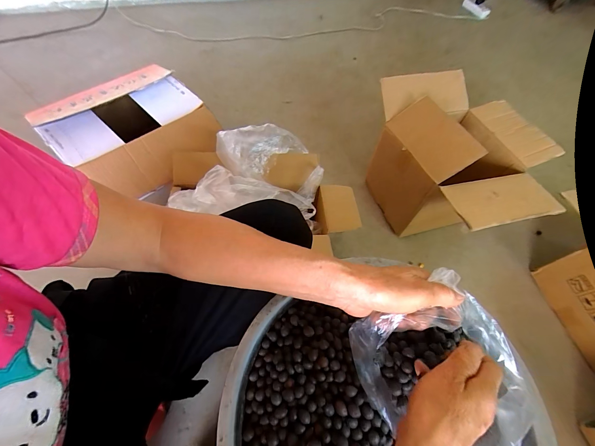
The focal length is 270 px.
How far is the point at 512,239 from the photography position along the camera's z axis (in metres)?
0.800

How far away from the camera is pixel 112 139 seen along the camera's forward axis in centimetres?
76.3

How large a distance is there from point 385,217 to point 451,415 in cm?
64.5

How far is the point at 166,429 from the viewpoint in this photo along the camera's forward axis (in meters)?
0.555

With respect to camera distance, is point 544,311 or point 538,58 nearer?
point 544,311

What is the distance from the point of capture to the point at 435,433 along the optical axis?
20.9 centimetres

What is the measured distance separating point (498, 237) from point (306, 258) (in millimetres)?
802

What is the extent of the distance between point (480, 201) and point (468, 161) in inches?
3.74

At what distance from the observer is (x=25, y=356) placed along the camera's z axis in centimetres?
19.3

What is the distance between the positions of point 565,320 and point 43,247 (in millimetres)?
1038

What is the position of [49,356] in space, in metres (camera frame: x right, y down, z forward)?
(-0.199, 0.107, 0.216)

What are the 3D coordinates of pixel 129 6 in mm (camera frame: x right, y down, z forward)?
(-1251, -1612, 1995)

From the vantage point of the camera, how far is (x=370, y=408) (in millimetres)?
326

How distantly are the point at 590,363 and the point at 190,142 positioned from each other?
1158 mm

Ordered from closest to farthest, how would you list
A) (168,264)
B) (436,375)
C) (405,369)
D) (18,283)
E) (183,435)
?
(18,283) → (436,375) → (168,264) → (405,369) → (183,435)

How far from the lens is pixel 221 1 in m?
2.011

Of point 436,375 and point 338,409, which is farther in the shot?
point 338,409

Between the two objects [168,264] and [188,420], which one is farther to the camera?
[188,420]

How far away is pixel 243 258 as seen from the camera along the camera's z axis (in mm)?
282

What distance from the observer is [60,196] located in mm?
209

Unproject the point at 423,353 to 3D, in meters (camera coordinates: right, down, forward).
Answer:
(0.154, 0.159, 0.326)

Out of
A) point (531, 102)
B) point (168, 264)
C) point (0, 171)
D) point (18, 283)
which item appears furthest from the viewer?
point (531, 102)

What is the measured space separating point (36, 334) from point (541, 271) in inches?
40.06
